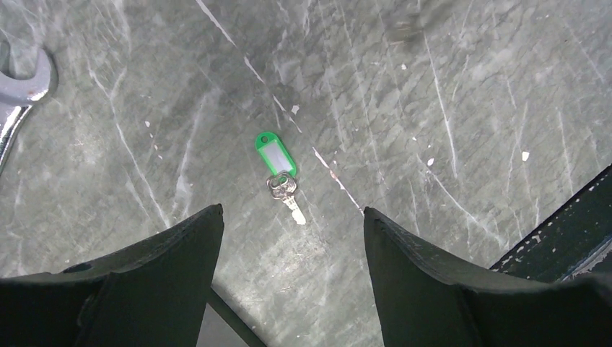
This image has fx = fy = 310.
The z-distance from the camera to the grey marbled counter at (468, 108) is 306 mm.
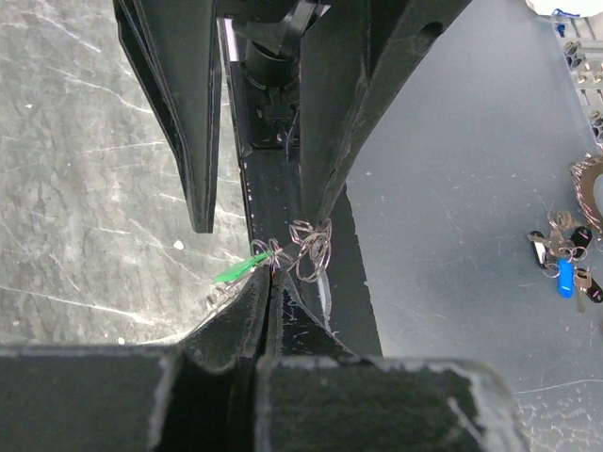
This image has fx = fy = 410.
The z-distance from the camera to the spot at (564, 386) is 464 mm.
